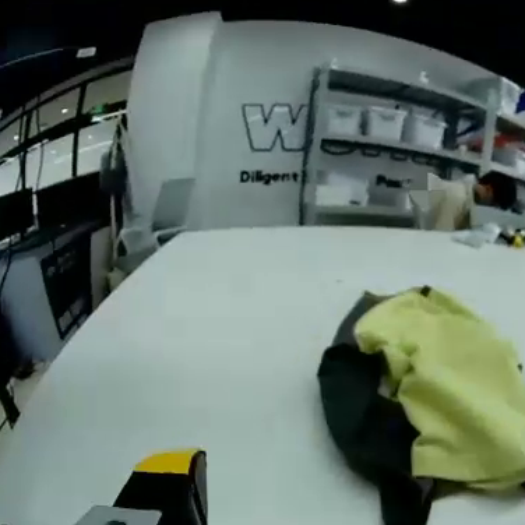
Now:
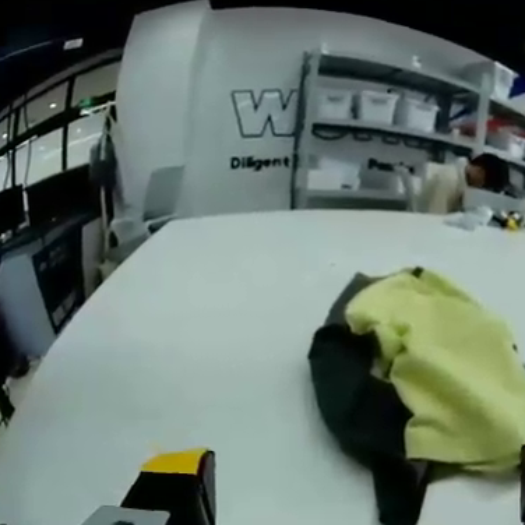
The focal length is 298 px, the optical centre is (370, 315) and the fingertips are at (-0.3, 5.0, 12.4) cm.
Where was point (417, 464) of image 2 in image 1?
[422, 481]
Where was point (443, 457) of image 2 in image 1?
[448, 474]
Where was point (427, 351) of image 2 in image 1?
[435, 370]
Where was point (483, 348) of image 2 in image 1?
[489, 367]
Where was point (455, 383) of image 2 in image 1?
[461, 401]
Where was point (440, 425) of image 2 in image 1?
[446, 443]
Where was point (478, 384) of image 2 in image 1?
[483, 403]
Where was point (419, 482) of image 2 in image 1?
[424, 498]
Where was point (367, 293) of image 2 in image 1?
[376, 313]
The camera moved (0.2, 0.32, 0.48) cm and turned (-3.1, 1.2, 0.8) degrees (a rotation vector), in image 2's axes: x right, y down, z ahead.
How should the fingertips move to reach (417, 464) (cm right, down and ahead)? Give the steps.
Match in image 1: (422, 481)
Lens distortion: too large to triangulate
Estimated depth ≈ 18.2 cm
Right of the camera ≈ 3.1 cm
Down from the camera ≈ 10.1 cm
Offset = (right, down, depth) − fingertips = (3.1, 10.1, 18.2) − (-0.3, 5.0, 12.4) = (3.4, 5.1, 5.8) cm
Between the fingers? no
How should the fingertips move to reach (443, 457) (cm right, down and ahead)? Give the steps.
Match in image 1: (448, 474)
Lens distortion: too large to triangulate
Estimated depth ≈ 19.2 cm
Right of the camera ≈ 5.2 cm
Down from the camera ≈ 10.1 cm
Offset = (right, down, depth) − fingertips = (5.2, 10.1, 19.2) − (-0.3, 5.0, 12.4) = (5.5, 5.1, 6.8) cm
Between the fingers? no
